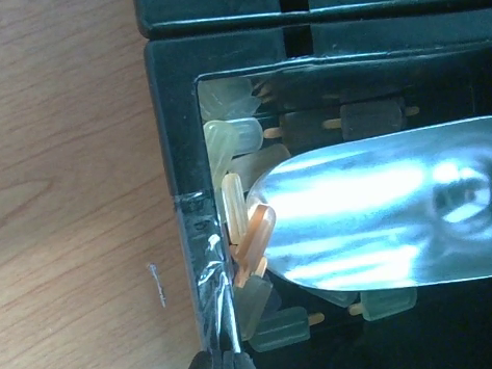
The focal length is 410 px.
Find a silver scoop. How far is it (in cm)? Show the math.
Position in the image: (449, 202)
Edges: (396, 133), (422, 285)
Size in pixels = √((422 - 396)² + (285 - 133)²) = 154 px
Real size ≈ 5.9 cm
Depth = focal length · real size / size in pixels = 410 · 5.9 / 154 = 15.7 cm
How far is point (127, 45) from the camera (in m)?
0.157
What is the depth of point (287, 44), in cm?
9.0
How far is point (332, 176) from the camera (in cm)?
15.2
